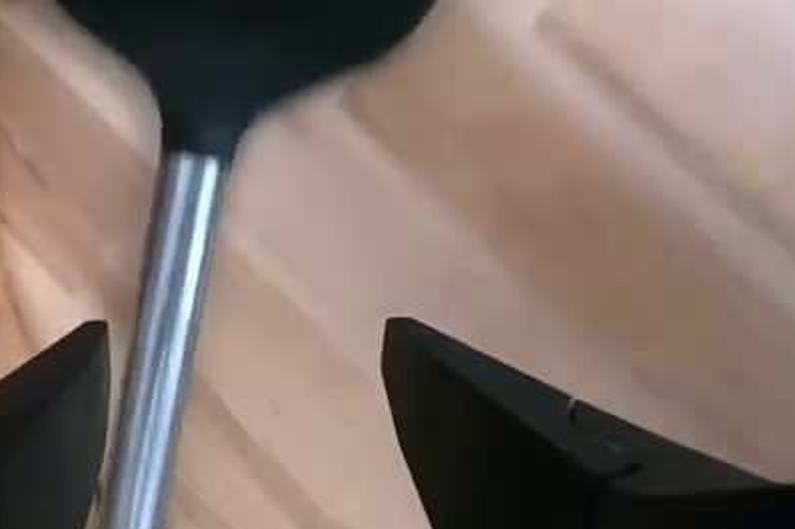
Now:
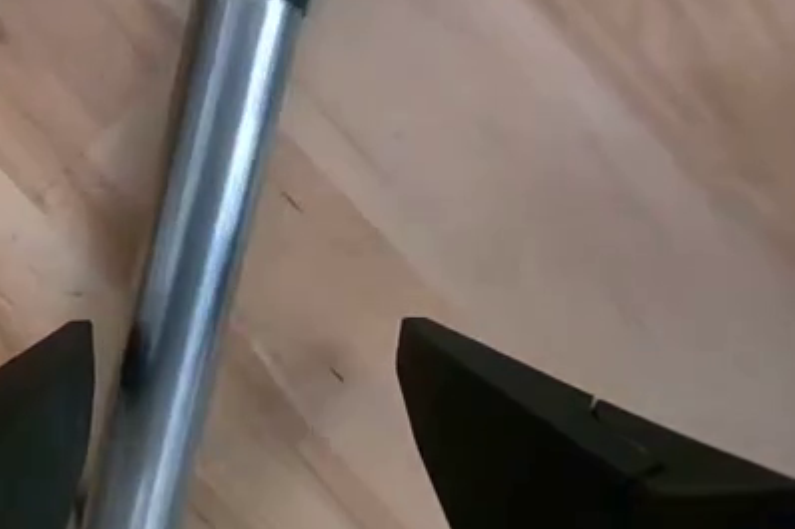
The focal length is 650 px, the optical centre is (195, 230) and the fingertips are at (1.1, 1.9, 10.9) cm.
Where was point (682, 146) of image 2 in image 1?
[497, 244]
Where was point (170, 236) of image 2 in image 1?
[152, 308]
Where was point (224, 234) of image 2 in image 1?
[187, 304]
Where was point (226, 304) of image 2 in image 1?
[190, 356]
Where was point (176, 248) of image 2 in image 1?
[156, 316]
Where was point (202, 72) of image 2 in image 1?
[167, 204]
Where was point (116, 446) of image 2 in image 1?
[123, 458]
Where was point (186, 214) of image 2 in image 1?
[162, 293]
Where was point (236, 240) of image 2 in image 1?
[195, 308]
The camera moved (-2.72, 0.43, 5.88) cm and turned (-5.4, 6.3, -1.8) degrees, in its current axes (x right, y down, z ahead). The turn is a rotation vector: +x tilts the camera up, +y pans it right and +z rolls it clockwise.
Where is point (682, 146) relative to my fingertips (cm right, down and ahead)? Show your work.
In image 1: (497, 244)
Lens distortion: small
With the camera's turn undone = (497, 244) rotated by (5.4, -6.3, 1.8) degrees = (415, 191)
Parallax in x = 415 - 682 = -267 px
Pixels from centre = 415 - 195 = 220 px
Depth = (focal length * move right - pixels from centre * move ahead) / parallax = (650 * (-2.72) - 220 * 5.88) / (-267) = (-1768 - 1293.6) / (-267) = -3061.6 / (-267) = 11.5 cm
Right of the camera = (x - centre x) * depth / focal length = (682 - 195) * 11.5 / 650 = 8.6 cm
Down from the camera = (y - centre y) * depth / focal length = (146 - 230) * 11.5 / 650 = -1.5 cm
Offset = (right, down, depth) - fingertips = (8.6, -1.5, 11.5) - (1.1, 1.9, 10.9) = (7.5, -3.4, 0.6) cm
Between the fingers? no
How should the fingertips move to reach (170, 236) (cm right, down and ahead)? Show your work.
In image 1: (152, 308)
Lens distortion: small
With the camera's turn undone = (152, 308) rotated by (5.4, -6.3, 1.8) degrees = (78, 244)
Parallax in x = 78 - 170 = -92 px
Pixels from centre = 78 - 195 = -117 px
Depth = (focal length * move right - pixels from centre * move ahead) / parallax = (650 * (-2.72) - (-117) * 5.88) / (-92) = (-1768 - (-687.96)) / (-92) = -1080.04 / (-92) = 11.7 cm
Right of the camera = (x - centre x) * depth / focal length = (170 - 195) * 11.7 / 650 = -0.5 cm
Down from the camera = (y - centre y) * depth / focal length = (236 - 230) * 11.7 / 650 = 0.1 cm
Offset = (right, down, depth) - fingertips = (-0.5, 0.1, 11.7) - (1.1, 1.9, 10.9) = (-1.6, -1.8, 0.8) cm
Between the fingers? maybe
